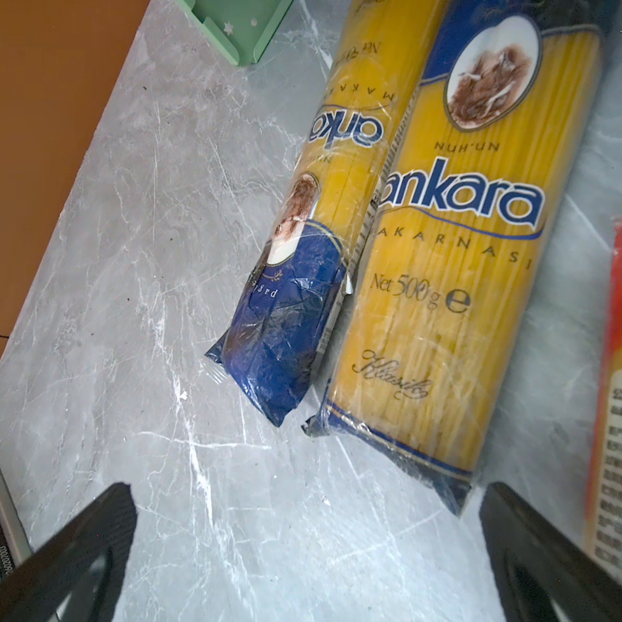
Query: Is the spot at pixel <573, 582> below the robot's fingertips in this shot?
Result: Yes.
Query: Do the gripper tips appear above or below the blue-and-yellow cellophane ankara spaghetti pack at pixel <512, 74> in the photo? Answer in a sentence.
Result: The gripper tips appear below the blue-and-yellow cellophane ankara spaghetti pack at pixel <512, 74> in the photo.
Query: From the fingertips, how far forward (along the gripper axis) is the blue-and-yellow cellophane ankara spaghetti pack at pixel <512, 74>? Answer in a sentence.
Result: Projected onto the approach axis, the distance from the fingertips to the blue-and-yellow cellophane ankara spaghetti pack at pixel <512, 74> comes to 0.118 m.
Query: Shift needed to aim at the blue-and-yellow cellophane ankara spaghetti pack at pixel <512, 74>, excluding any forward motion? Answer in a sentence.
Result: The lateral and vertical move bringing the gripper in line with the blue-and-yellow cellophane ankara spaghetti pack at pixel <512, 74> is 0.091 m right and 0.102 m up.
